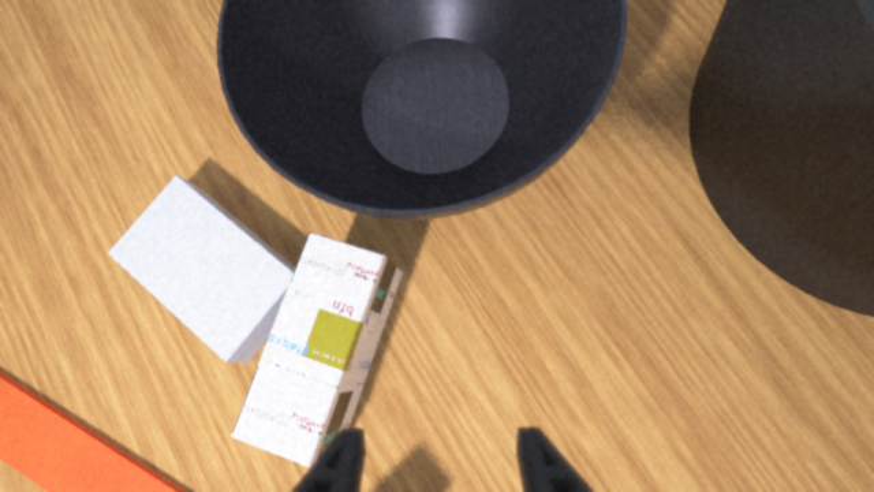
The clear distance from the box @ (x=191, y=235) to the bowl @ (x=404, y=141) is 4.9 cm.
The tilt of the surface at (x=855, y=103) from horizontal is 84 deg.
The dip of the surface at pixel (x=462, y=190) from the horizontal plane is 52 deg.
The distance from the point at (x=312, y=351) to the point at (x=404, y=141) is 12.8 cm.
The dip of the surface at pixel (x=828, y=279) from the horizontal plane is 82 deg.
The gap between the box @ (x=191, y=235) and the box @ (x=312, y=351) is 0.8 cm.
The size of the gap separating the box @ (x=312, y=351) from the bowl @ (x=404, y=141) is 1.7 cm.
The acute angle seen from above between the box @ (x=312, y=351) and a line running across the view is 71 deg.
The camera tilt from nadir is 14 deg.
